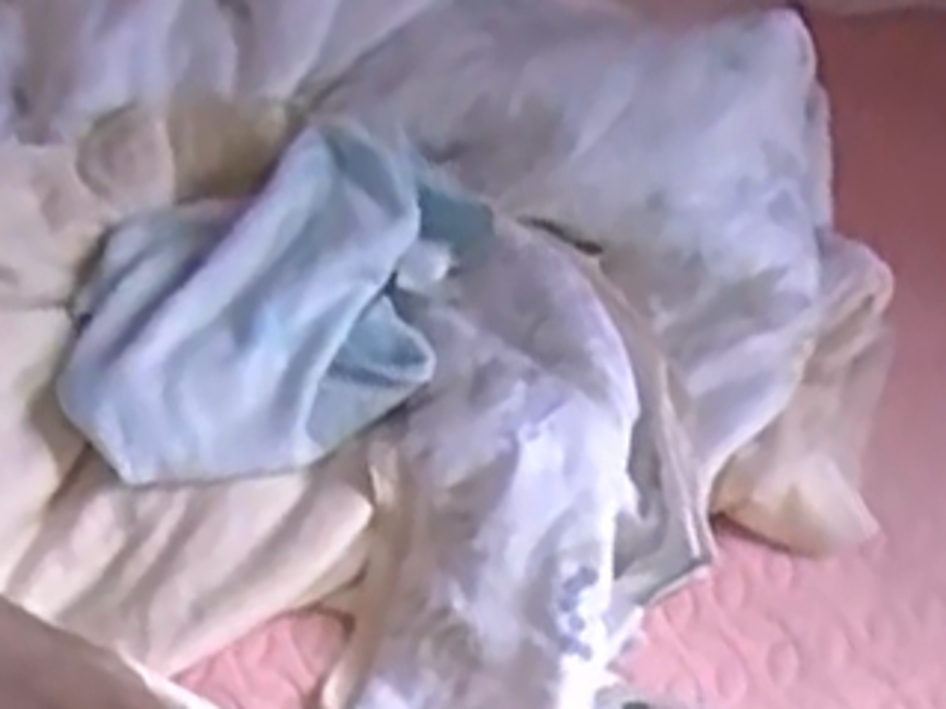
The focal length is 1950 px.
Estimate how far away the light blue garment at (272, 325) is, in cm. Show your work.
Edges: (71, 425), (481, 202)
Actual size ≈ 29.2 cm
Size in the image = √((481 - 71)² + (425 - 202)²) = 467 px
Distance = focal length × actual size / size in the image = 1950 × 29.2 / 467 = 121.9 cm
